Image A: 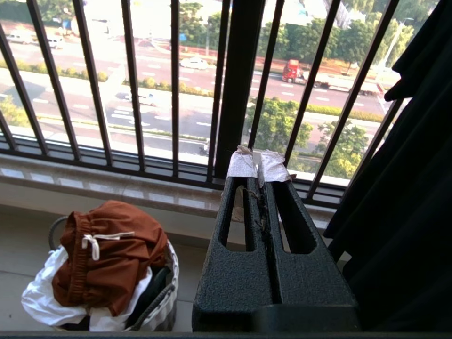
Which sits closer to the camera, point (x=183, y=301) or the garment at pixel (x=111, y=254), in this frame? The garment at pixel (x=111, y=254)
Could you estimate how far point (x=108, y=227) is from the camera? 83.2 centimeters
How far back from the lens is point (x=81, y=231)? 81.4 centimeters
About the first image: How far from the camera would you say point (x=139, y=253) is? 82.1 centimeters
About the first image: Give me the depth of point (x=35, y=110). 113.1 centimeters
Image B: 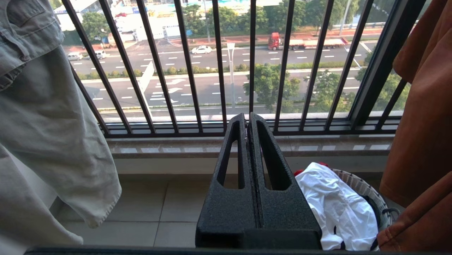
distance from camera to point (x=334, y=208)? 70.7 centimeters
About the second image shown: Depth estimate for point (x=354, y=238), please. 67.3 centimeters
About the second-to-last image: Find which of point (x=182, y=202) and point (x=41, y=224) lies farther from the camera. Point (x=41, y=224)
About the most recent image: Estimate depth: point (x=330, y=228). 69.4 centimeters
